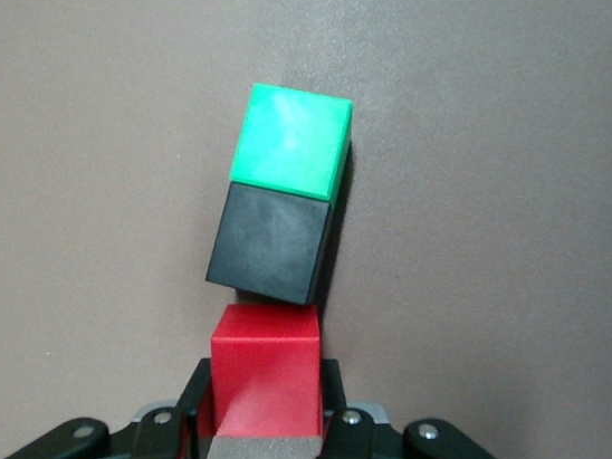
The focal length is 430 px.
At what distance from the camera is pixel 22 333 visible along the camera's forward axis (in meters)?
0.193

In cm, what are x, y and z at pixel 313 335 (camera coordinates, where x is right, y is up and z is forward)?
(0.2, -3.4, 14.0)

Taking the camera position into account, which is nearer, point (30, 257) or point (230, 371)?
point (230, 371)

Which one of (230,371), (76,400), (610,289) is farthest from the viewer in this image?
(76,400)

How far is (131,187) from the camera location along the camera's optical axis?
19.3cm

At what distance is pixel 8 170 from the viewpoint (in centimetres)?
20.1

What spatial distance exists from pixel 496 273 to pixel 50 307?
194 mm

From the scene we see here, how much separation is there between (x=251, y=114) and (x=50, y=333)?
0.136m

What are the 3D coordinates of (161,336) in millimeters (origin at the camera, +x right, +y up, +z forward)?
(-63, -47, 186)

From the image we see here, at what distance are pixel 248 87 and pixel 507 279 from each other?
0.135 m

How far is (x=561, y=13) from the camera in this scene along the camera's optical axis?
0.179 meters

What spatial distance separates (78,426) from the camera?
10.7 cm

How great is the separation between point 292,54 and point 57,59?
0.113 metres

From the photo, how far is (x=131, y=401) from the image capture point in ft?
0.607

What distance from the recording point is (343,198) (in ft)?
0.598

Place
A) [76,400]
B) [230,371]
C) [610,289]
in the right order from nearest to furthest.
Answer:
[230,371] → [610,289] → [76,400]

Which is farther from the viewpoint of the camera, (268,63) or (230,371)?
(268,63)

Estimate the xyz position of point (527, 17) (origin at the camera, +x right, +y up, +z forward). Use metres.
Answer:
(0.091, 0.087, 0.180)

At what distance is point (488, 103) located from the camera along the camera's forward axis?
0.587ft

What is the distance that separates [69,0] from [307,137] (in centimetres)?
14.7

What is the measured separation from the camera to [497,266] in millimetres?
173

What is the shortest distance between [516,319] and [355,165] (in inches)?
3.49
